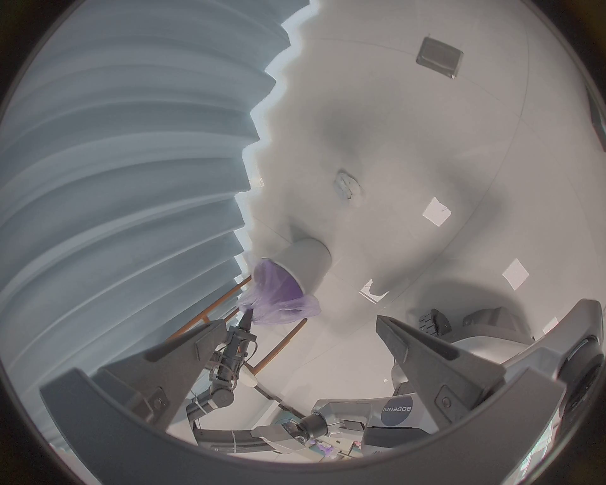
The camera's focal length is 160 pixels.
> Estimate how far from the lens the surface at x=316, y=363 is. Reply in plain English.
1048 millimeters or so.
> Estimate how far from the lens the surface at x=390, y=156 is. Reply in plain English.
395 millimeters or so.
> Estimate how far from the lens the surface at x=311, y=286 is. Reply in plain English.
486 millimeters or so.
> Estimate how far from the lens the surface at x=393, y=143 is. Reply in plain English.
377 millimeters or so.
